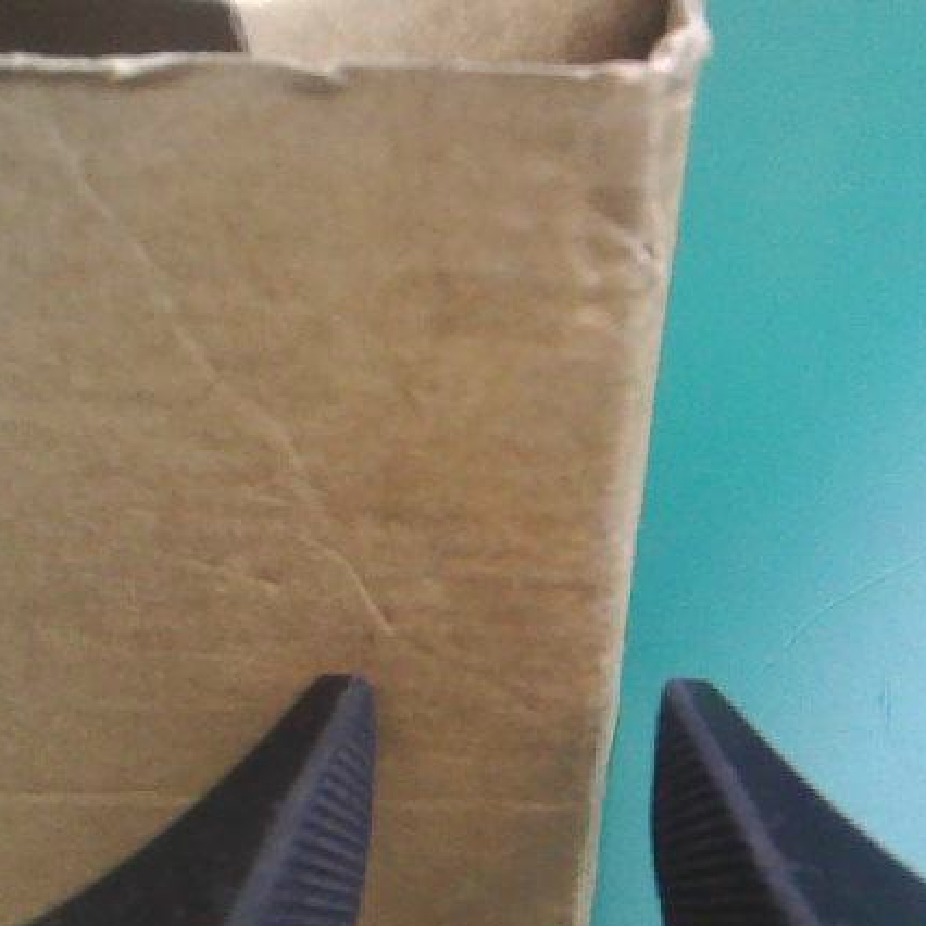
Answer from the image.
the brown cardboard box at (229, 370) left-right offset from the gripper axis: Left: 0.028 metres.
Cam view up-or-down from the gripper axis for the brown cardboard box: Up.
